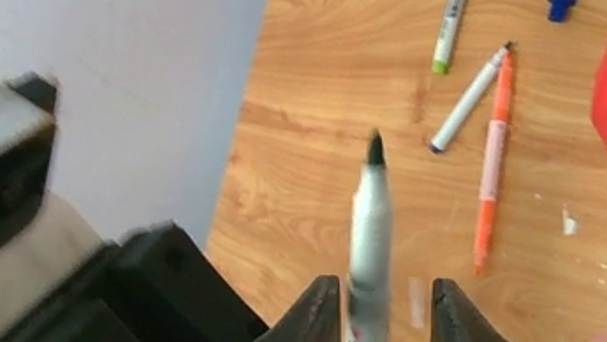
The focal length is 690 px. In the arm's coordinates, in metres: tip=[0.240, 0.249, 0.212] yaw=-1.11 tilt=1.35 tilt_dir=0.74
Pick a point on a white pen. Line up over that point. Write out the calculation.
White pen: at (370, 242)
Going straight down, the gripper lands at: (361, 292)
Error right in the picture ≈ 0.012 m
Error up in the picture ≈ 0.008 m
Picture right, in the arm's axes = (cos(yaw), sin(yaw)) = (cos(-1.11), sin(-1.11)) = (0.445, -0.896)
Picture up, in the arm's axes = (-sin(yaw), cos(yaw)) = (0.896, 0.445)
Move = error right · picture right + error up · picture up = 0.012 · (0.445, -0.896) + 0.008 · (0.896, 0.445) = (0.013, -0.007) m
Target = tip + move = (0.240, 0.249) + (0.013, -0.007) = (0.253, 0.242) m
Length of the move = √(0.013² + (-0.007)²) = 0.015 m
Lined up before the move (within 0.02 m)? 0.015 < 0.02, so yes
